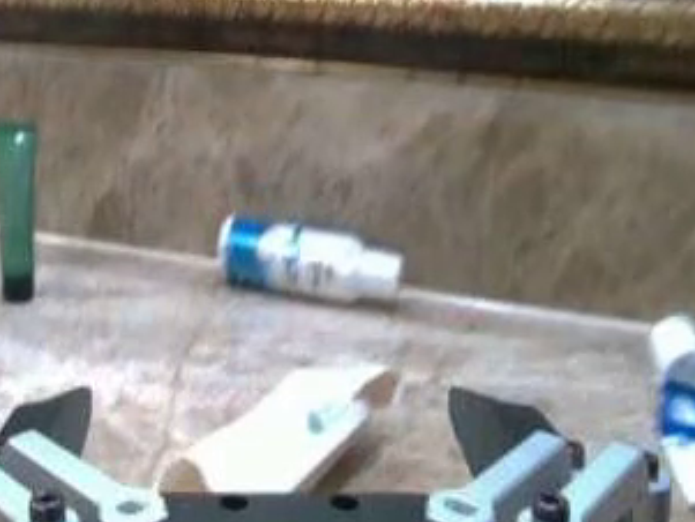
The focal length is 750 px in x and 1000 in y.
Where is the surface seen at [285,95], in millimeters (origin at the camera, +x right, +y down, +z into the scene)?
(-51, -98, 591)

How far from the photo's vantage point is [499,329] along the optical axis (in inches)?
22.06

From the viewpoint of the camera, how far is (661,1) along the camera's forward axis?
530mm

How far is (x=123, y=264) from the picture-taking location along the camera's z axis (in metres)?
0.608

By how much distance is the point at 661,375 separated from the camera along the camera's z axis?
483 millimetres

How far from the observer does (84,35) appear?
608 mm

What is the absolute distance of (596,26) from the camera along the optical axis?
0.536 m

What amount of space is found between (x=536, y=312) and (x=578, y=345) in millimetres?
45

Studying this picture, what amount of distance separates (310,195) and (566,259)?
0.633 feet

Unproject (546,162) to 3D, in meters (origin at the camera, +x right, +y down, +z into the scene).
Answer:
(0.141, -0.055, 0.572)

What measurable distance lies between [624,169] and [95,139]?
415 millimetres

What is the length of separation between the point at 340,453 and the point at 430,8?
10.95 inches

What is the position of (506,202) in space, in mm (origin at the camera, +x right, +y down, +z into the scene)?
(115, -34, 582)

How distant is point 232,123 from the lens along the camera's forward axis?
0.601 metres

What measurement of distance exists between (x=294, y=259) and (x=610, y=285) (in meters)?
0.229

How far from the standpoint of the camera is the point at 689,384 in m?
0.480

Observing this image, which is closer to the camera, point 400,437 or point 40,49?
point 400,437

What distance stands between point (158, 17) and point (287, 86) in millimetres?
114

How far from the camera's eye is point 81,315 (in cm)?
52.0

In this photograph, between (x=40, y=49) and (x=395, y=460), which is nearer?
(x=395, y=460)
